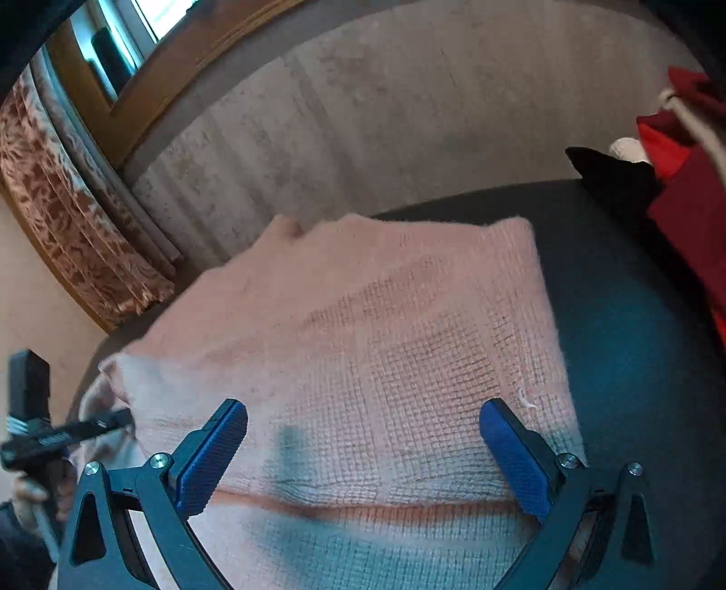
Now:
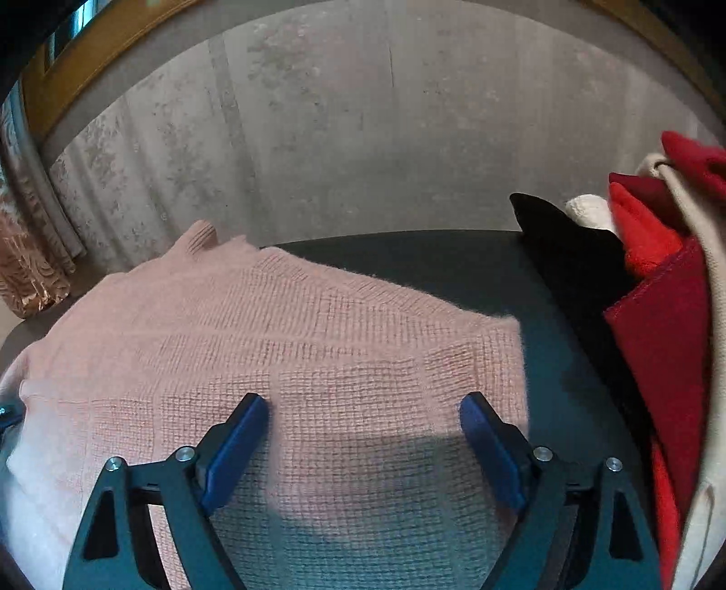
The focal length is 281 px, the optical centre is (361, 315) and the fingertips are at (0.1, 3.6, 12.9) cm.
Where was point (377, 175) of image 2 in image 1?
[456, 151]
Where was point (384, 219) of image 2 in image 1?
[465, 186]
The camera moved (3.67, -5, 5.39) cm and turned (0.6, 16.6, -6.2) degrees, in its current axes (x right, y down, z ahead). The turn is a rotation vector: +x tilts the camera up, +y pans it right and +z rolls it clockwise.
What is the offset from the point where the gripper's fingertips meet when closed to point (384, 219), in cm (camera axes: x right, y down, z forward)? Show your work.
Same point in image 1: (465, 186)
Lens distortion: too large to triangulate
Estimated depth ≈ 34.0 cm
Right of the camera ≈ 2.8 cm
Down from the camera ≈ -12.2 cm
From the fingertips = (right, down, depth) - fingertips = (2.8, -12.2, 34.0) - (0.1, 3.6, 12.9) = (2.7, -15.8, 21.1) cm
If I closed now, would that point be between the fingertips? no
